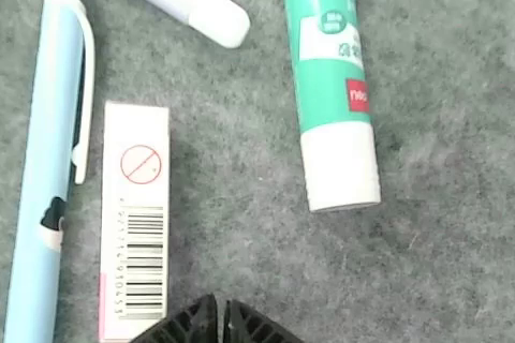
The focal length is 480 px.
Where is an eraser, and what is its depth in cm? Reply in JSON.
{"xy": [133, 220], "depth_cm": 11.7}
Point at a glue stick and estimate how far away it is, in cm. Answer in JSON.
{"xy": [330, 98], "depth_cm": 12.8}
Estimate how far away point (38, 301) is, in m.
0.119
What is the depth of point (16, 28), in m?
0.130
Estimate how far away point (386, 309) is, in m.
0.143
